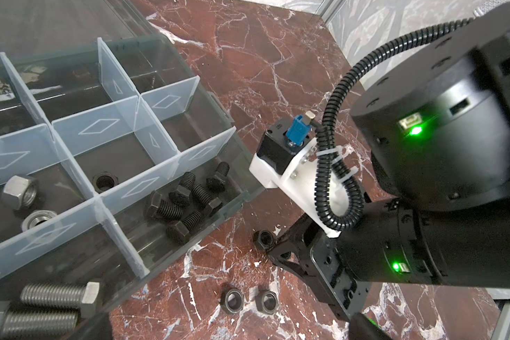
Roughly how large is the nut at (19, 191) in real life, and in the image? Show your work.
True size ≈ 2.5 cm
Opposite edges: (15, 209), (24, 175)
Apparent size = √((24 - 15)² + (209 - 175)²) = 35 px
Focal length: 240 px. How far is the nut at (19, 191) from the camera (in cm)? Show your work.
Distance = focal length · true size / apparent size = 240 · 2.5 / 35 = 17.1 cm
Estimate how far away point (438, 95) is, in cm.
9.0
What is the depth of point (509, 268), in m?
0.11
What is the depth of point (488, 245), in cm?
11.4
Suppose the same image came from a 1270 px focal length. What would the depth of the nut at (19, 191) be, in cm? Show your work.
Distance = focal length · true size / apparent size = 1270 · 2.5 / 35 = 90.7 cm
